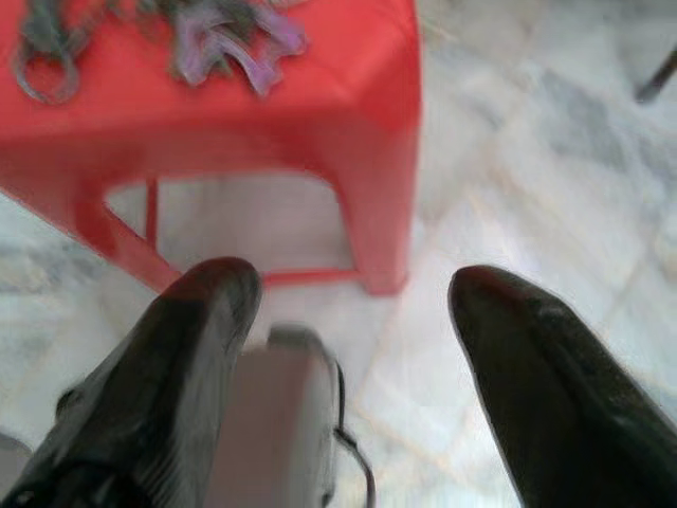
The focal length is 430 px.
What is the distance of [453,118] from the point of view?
0.637 metres

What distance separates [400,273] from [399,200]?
0.697 ft

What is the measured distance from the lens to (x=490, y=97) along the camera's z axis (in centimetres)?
64.2

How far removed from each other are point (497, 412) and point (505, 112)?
0.648 meters

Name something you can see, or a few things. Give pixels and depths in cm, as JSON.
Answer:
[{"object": "keys", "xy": [212, 37], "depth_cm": 18.1}, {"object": "stool", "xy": [349, 115], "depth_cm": 19.1}]

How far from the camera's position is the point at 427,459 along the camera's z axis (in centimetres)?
53.4

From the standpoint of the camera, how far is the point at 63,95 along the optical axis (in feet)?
0.623

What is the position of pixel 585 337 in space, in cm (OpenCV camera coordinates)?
(3.7, 1.3, 6.3)

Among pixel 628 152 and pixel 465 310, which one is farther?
pixel 628 152

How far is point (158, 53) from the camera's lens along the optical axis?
191 mm

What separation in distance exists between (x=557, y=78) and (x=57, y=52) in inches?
26.61

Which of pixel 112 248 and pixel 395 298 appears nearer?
pixel 112 248

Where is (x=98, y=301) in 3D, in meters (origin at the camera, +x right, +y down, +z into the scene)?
(-0.346, 0.071, 0.608)

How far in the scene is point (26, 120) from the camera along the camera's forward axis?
0.189 metres

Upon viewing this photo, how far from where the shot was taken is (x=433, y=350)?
0.564 m

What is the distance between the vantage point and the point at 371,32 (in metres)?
0.193

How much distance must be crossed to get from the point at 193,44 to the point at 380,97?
0.085 meters

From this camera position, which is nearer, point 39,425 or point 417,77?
point 417,77
